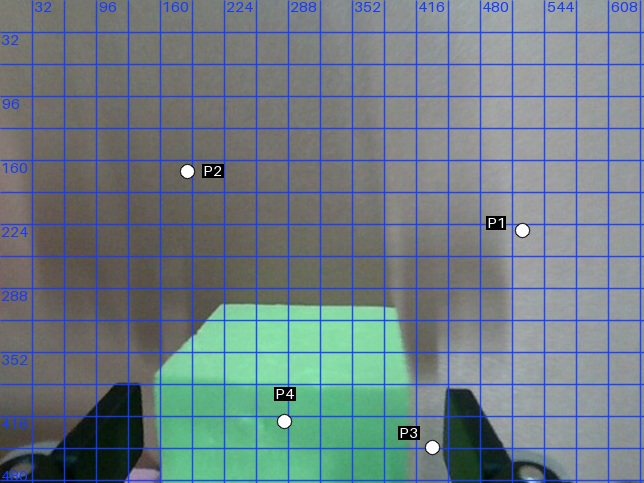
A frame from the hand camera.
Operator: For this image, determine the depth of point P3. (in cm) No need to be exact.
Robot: 18 centimeters
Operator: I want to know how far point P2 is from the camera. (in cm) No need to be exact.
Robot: 17 centimeters
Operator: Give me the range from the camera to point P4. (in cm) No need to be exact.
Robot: 11 centimeters
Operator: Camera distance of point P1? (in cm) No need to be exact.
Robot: 16 centimeters
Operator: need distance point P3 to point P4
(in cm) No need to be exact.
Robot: 8 centimeters
